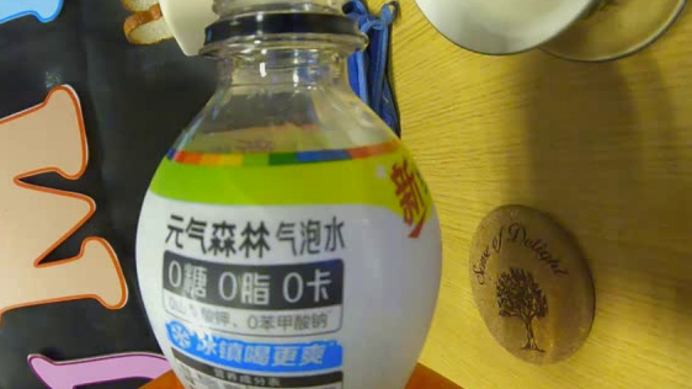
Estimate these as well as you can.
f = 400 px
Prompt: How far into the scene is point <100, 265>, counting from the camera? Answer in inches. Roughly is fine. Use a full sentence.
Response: The estimated depth of point <100, 265> from the camera is 21in.

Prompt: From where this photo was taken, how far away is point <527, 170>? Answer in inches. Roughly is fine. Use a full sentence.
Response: From the viewpoint of this photo, point <527, 170> is 8in away.

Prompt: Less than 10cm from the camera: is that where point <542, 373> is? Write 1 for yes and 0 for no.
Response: 0

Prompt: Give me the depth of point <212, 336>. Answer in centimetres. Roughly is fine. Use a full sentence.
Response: From where the picture was taken, point <212, 336> is about 6cm away.

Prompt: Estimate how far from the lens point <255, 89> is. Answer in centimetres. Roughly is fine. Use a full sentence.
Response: The camera sees point <255, 89> at a depth of 8cm.

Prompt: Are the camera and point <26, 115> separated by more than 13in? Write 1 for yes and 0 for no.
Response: 1

